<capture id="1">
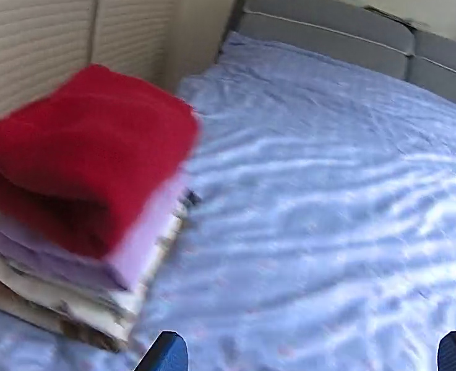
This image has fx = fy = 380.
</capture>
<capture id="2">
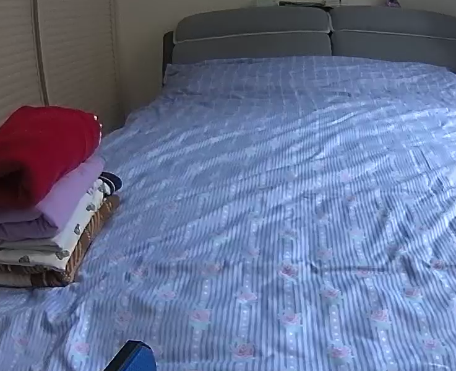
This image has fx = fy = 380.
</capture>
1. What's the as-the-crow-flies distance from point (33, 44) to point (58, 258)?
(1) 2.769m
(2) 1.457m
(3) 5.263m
2
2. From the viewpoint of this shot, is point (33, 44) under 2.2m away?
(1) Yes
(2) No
1
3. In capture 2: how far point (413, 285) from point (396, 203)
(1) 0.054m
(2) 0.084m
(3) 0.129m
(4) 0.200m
4
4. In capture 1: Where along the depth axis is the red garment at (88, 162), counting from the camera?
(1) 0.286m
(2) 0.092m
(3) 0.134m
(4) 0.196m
1
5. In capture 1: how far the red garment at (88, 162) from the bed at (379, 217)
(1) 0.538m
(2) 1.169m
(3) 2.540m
1
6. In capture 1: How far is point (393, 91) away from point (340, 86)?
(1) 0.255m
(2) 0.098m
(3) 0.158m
1
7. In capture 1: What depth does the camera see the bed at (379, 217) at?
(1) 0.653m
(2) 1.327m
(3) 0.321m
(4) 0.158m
1
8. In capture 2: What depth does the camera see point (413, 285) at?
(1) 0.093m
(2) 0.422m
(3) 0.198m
2
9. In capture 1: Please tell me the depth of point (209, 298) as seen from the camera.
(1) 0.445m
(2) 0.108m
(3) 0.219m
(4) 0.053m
1
